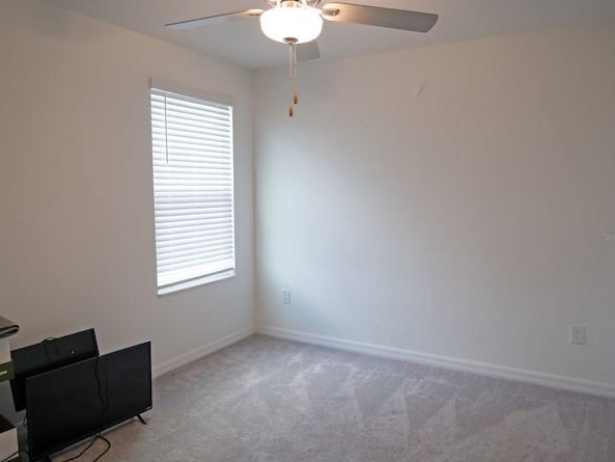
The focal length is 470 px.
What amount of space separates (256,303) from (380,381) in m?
1.49

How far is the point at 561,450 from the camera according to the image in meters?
2.40

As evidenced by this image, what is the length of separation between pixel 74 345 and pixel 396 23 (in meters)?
2.36

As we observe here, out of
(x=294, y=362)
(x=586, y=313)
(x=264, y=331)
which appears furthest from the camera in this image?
(x=264, y=331)

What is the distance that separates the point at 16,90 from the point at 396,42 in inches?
93.1

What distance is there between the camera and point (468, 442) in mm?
2477

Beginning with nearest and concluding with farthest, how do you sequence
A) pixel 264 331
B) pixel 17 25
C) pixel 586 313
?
pixel 17 25 → pixel 586 313 → pixel 264 331

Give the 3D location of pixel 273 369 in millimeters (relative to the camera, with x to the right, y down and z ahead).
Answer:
(-256, 1035, 3483)

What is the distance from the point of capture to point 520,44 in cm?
306

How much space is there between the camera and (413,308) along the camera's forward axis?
3.60 m

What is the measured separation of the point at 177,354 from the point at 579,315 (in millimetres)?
2838

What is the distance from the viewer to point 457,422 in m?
2.69

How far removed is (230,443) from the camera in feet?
8.16

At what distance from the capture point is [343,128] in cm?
373

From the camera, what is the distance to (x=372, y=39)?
3209 millimetres

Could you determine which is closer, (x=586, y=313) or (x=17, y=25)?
(x=17, y=25)

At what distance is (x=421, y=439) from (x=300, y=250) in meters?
1.93

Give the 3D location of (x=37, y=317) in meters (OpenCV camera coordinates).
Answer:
(-1.52, 0.48, 2.63)

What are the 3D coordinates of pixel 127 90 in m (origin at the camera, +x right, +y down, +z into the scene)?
(-1.17, -0.91, 3.04)

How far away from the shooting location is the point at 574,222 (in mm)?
3009

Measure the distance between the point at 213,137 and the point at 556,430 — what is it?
307 centimetres

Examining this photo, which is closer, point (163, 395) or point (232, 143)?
point (163, 395)

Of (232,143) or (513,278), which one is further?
(232,143)
